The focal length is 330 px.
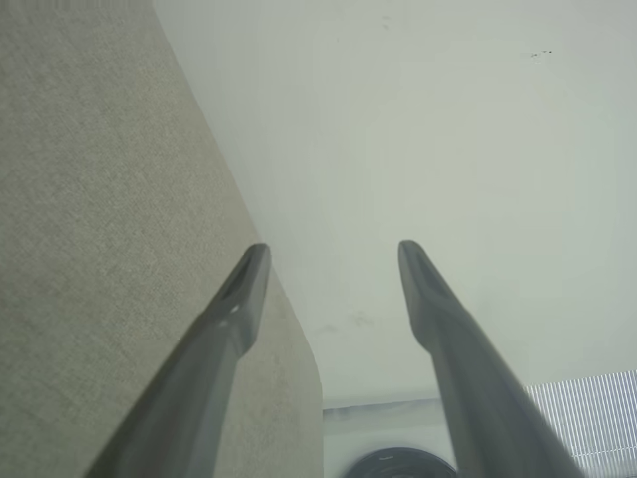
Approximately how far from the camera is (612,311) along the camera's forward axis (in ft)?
2.816

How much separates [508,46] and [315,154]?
386mm

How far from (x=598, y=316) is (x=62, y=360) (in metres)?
1.199

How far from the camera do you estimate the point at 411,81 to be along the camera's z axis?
54.1cm

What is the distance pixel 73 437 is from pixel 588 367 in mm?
1328

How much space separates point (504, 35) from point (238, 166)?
529 mm

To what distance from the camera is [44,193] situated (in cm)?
17.1

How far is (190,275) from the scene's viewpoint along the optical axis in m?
0.286

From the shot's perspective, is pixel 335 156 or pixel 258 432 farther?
pixel 335 156

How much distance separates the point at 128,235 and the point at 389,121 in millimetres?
496

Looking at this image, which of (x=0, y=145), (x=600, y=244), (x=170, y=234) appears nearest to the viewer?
(x=0, y=145)

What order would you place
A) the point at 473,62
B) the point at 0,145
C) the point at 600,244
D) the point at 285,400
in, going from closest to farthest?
the point at 0,145 < the point at 285,400 < the point at 473,62 < the point at 600,244

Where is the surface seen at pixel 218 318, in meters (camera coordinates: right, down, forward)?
(-0.023, 0.018, 0.078)

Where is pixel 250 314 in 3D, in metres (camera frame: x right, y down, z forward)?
(-0.017, 0.019, 0.086)

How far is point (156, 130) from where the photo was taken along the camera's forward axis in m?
0.276

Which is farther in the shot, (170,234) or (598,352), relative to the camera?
(598,352)

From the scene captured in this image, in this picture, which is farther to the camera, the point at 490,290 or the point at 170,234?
the point at 490,290

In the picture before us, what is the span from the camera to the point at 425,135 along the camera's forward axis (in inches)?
23.66

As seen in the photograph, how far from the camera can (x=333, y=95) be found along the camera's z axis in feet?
1.843

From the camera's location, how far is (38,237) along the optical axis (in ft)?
0.541

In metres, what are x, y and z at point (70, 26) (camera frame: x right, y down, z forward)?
(-0.155, -0.132, 0.200)

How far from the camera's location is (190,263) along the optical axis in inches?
11.37

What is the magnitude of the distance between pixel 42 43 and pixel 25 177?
81 mm
